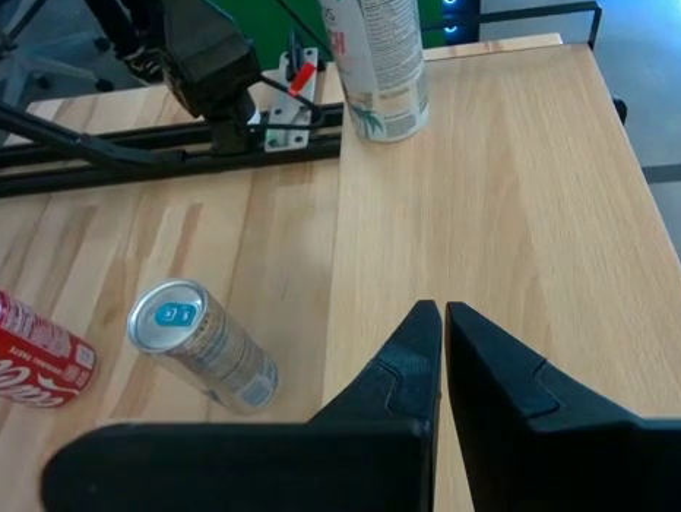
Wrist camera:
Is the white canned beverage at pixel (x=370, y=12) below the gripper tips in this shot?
no
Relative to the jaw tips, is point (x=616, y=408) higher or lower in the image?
lower
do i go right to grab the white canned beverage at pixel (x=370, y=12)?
no
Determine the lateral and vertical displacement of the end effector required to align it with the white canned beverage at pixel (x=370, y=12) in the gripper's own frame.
31mm left, 84mm up
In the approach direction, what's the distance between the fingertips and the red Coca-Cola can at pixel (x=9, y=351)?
201mm
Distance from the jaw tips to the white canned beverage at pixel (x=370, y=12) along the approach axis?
197mm
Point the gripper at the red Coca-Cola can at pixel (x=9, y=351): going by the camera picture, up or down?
down
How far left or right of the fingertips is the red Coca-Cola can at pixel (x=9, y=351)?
303mm left
